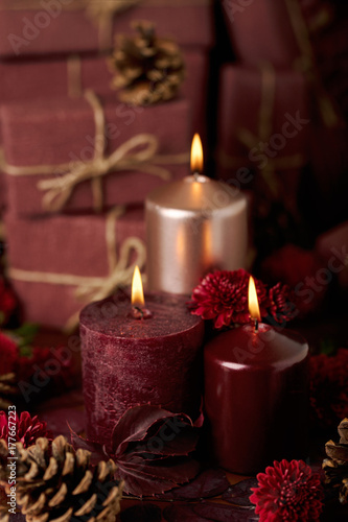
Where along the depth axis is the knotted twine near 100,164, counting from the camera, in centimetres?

I'd estimate 78.2 cm.

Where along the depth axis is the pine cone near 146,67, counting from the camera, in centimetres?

I'd estimate 78.4 cm.

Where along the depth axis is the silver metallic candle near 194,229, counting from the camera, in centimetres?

I'd estimate 63.3 cm.

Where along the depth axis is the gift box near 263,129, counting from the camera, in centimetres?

I'd estimate 86.1 cm.

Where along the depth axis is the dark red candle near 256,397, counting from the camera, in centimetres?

I'd estimate 57.8 cm.

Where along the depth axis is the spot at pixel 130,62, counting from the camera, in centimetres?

I'd estimate 78.2 cm.

